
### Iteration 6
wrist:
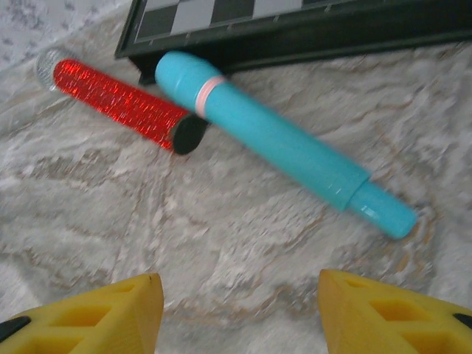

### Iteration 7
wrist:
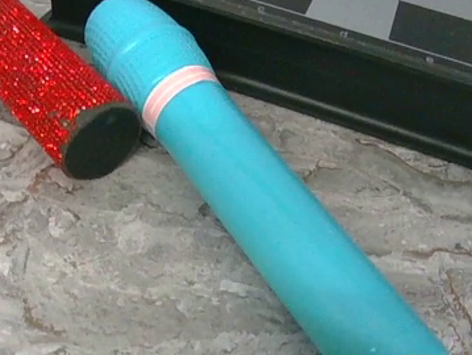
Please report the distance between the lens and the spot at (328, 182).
0.232 m

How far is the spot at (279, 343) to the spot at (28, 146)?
0.137 m

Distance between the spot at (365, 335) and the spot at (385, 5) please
0.172 m

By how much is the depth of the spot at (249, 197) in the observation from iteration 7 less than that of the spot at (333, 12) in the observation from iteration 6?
0.029 m

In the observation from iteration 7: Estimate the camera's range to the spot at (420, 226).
0.221 m

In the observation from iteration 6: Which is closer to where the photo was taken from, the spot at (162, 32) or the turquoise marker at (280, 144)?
the turquoise marker at (280, 144)

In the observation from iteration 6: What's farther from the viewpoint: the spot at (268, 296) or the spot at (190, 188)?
the spot at (190, 188)

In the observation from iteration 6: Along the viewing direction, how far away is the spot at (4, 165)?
0.348 m

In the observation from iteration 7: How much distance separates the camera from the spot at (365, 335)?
0.155 m

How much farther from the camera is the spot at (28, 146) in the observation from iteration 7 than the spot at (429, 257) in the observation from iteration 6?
0.051 m

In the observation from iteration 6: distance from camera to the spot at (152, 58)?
0.276 m

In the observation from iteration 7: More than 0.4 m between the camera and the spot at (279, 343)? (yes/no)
no

